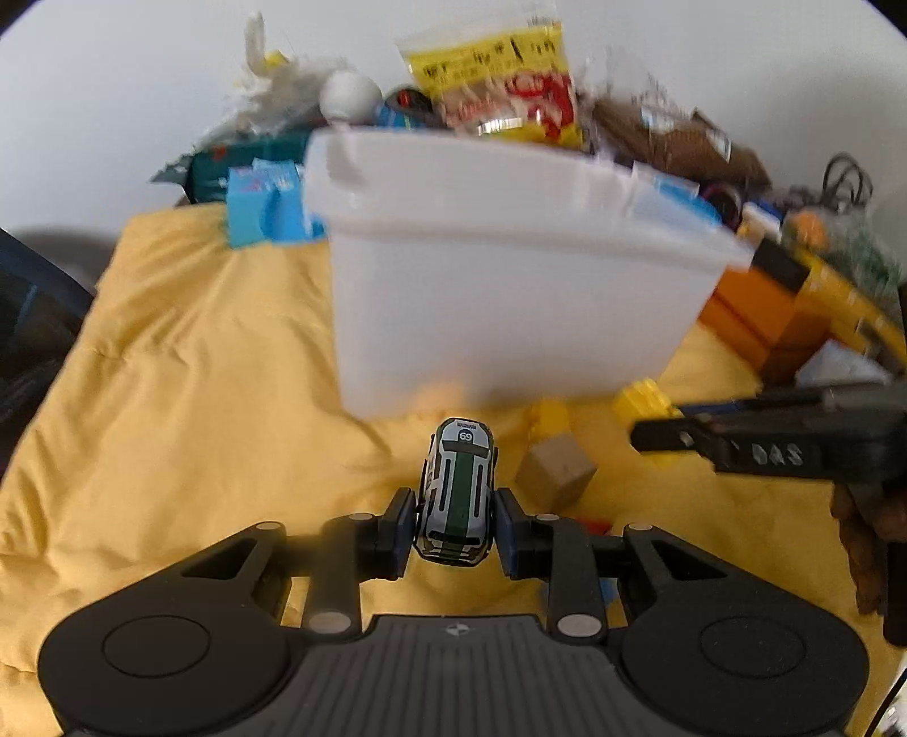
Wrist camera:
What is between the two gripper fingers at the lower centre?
It is a small toy car, white with a dark green stripe.
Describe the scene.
A black gripper holds a small object above a surface covered with yellow cloth, with a few small blocks nearby. A large white bin stands in the middle, with assorted packages and other items behind and beside it. Part of another black robotic device reaches in from the right.
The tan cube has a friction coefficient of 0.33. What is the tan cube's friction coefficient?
The tan cube's friction coefficient is 0.33.
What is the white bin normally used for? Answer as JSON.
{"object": "white bin", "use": "holding or storing items"}
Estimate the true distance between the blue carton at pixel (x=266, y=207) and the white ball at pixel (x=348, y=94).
26.9 cm.
